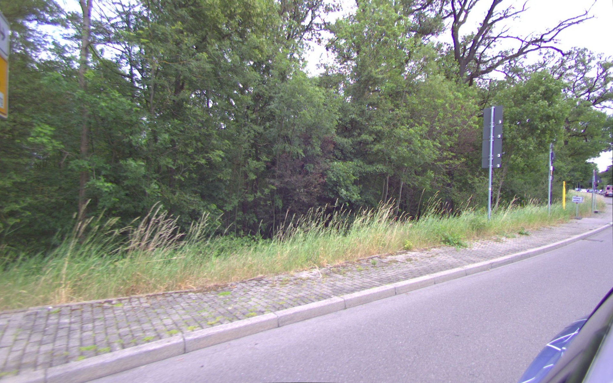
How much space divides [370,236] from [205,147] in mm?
6538

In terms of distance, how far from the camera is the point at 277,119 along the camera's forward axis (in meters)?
12.4

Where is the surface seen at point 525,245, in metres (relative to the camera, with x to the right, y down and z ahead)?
(5.81, 1.44, 8.25)

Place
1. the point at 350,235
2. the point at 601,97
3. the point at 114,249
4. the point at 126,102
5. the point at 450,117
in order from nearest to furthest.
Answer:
1. the point at 350,235
2. the point at 126,102
3. the point at 114,249
4. the point at 450,117
5. the point at 601,97

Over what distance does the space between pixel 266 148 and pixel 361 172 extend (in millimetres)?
4408

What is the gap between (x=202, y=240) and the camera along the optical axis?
36.0ft

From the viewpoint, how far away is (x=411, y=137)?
14.3 meters

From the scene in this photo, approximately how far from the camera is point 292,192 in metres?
12.9

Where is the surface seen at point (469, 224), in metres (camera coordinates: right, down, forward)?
(4.84, 1.04, 9.20)

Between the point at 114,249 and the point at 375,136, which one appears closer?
the point at 114,249

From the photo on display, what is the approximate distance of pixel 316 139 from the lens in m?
12.3

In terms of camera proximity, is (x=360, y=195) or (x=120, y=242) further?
(x=360, y=195)

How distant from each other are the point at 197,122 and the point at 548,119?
1991 centimetres

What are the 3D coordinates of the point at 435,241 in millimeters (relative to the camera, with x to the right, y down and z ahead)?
(3415, 1320, 8133)

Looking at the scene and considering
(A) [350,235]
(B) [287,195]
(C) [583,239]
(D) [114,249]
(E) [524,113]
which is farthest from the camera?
(E) [524,113]

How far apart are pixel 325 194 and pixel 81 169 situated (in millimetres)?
8313

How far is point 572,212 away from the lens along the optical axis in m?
15.7

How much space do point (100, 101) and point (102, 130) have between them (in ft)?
11.1

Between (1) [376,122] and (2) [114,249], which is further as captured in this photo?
(1) [376,122]

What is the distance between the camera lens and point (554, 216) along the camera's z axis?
13.8 m

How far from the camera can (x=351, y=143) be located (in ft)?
48.6

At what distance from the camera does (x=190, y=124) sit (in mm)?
9569

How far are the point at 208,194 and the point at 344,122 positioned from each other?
724 centimetres
